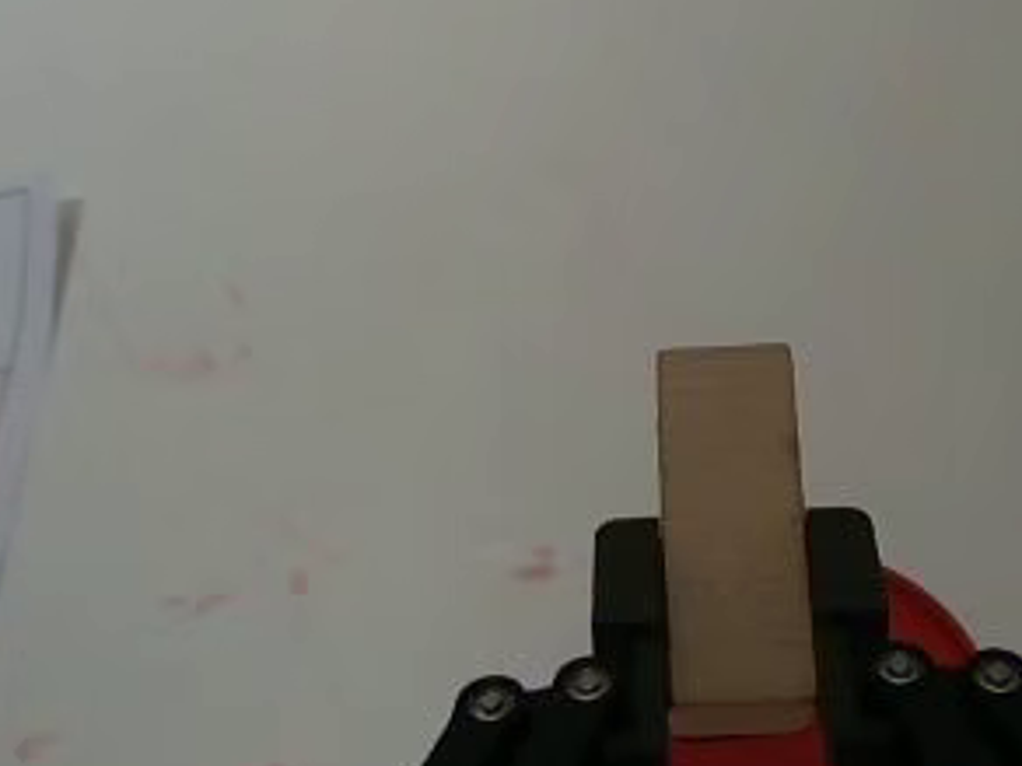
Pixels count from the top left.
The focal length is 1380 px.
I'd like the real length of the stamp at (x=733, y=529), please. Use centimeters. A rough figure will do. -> It comes to about 5 cm.
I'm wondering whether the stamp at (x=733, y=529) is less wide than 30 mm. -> yep
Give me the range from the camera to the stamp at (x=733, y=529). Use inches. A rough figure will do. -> About 7 in from the camera.
